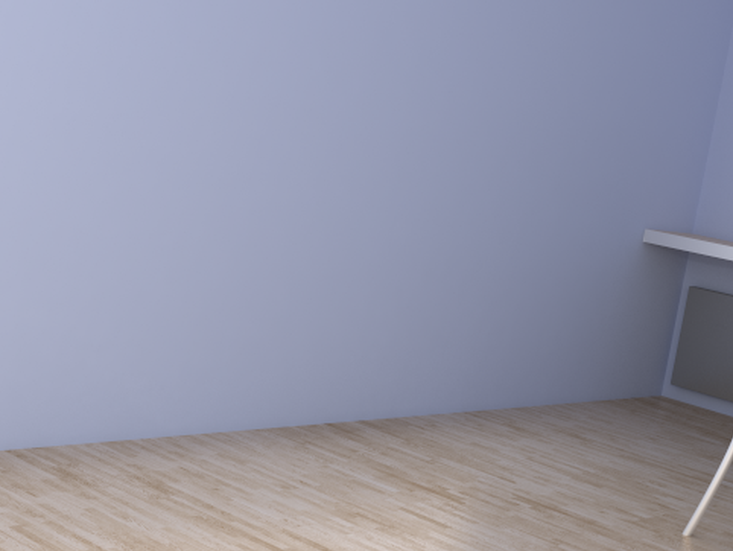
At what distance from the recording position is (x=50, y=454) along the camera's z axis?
406cm

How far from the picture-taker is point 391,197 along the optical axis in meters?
5.03

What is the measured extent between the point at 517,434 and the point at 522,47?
5.08 feet

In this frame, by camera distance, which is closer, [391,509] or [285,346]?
[391,509]

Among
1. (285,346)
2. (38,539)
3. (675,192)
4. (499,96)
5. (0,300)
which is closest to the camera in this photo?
(38,539)

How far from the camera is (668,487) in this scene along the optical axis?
4.84 metres

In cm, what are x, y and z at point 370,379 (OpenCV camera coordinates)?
(2, 40, 514)

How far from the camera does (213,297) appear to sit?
4494 mm

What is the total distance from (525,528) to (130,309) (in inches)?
55.1

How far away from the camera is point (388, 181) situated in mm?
4999

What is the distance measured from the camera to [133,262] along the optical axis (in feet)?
13.9

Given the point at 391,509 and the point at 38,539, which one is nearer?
the point at 38,539

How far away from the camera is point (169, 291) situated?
4357 millimetres

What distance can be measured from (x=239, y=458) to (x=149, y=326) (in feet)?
1.67

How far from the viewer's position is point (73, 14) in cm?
391

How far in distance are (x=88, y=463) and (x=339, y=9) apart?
5.74ft

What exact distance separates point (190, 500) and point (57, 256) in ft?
2.71

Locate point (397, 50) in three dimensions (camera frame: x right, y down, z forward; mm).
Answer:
(115, -810, 4901)

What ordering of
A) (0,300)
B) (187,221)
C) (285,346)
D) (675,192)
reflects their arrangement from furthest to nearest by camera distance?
(675,192), (285,346), (187,221), (0,300)

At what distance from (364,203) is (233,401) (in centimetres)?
87

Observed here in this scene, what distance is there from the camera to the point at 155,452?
425 centimetres

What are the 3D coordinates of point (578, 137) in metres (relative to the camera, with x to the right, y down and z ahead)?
(0.92, -0.60, 5.83)

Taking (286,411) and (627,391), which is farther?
(627,391)
